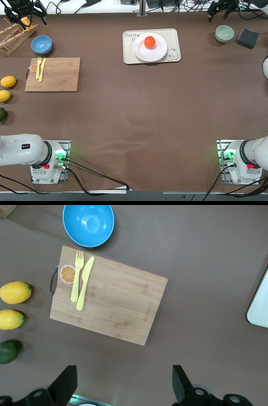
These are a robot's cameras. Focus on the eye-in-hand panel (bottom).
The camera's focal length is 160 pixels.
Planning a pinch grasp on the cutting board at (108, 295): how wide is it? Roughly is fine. Looks like 9 inches.
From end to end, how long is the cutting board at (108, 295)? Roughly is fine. About 14 inches, I think.
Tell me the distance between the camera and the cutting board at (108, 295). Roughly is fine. It's about 20 inches away.
